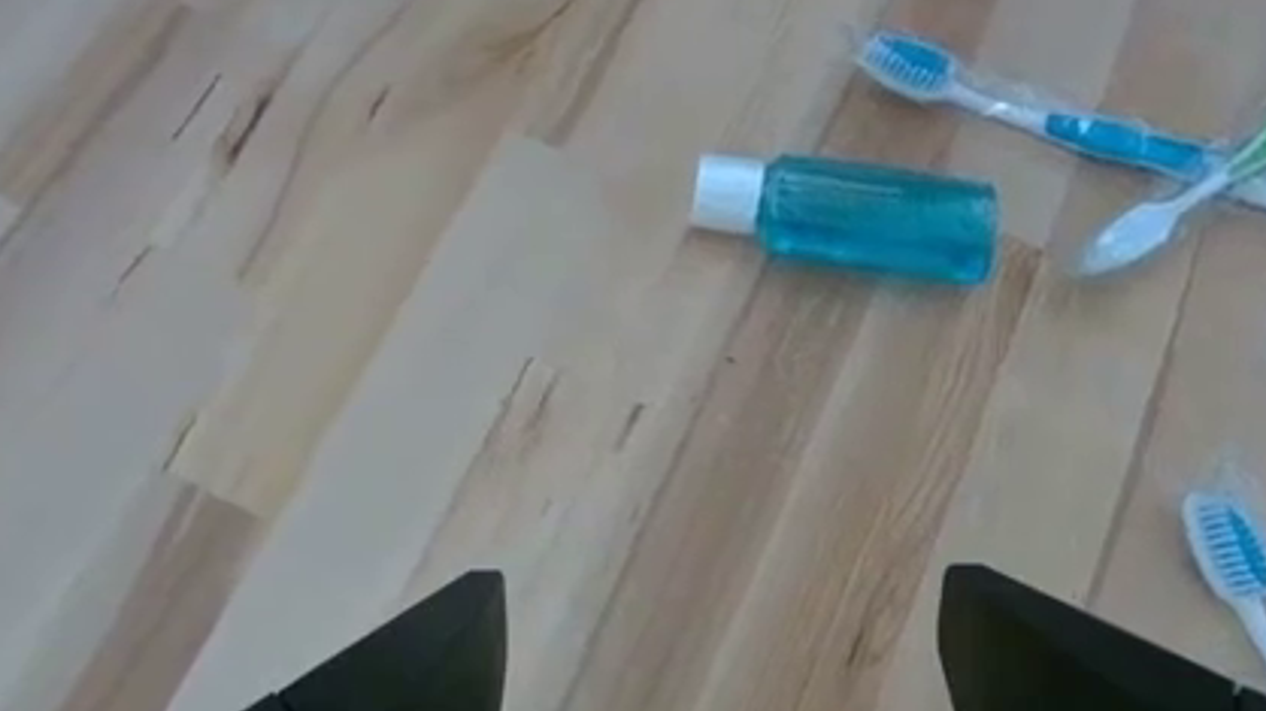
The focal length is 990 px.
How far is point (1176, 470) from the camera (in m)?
0.284
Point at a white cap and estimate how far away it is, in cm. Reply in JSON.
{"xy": [731, 173], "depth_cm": 29.6}
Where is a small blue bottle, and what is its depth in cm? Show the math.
Pixel: (852, 216)
Edge pixels: (695, 190), (994, 236)
Apparent span = √((994 − 695)² + (236 − 190)²) = 303 px
Actual span ≈ 9.0 cm
Distance = focal length × actual span / apparent span = 990 × 9.0 / 303 = 29.4 cm
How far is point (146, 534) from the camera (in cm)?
28.3
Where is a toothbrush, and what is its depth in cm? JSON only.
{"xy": [904, 65], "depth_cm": 31.2}
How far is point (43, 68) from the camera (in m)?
0.336
